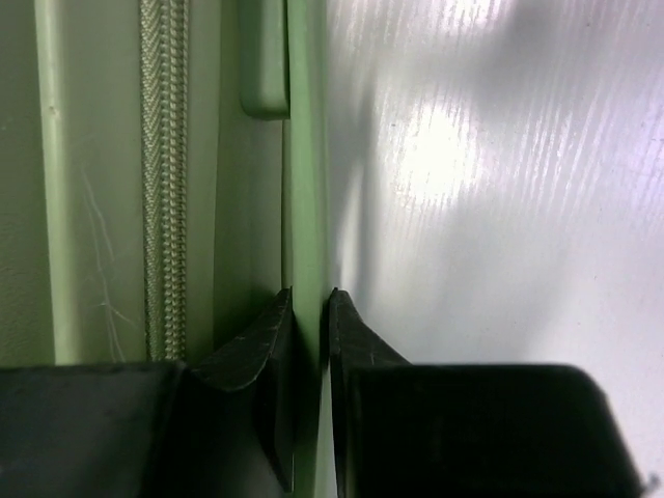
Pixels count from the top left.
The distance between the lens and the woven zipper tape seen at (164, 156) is 11.7 centimetres.
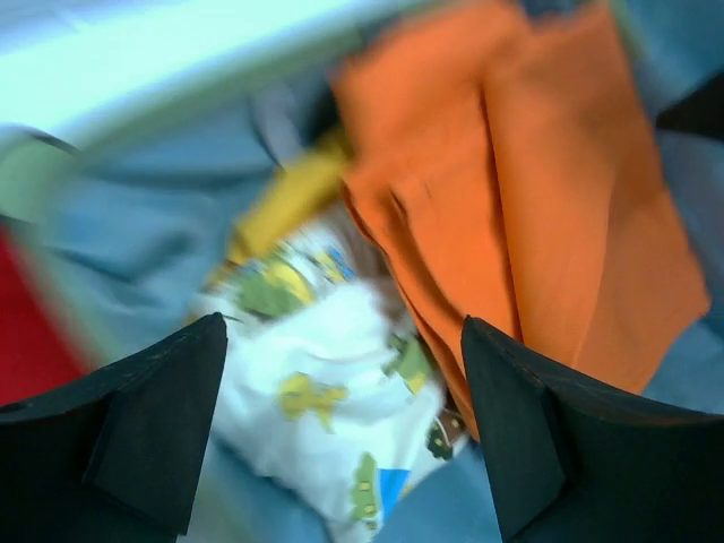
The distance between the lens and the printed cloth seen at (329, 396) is 24.7 centimetres.
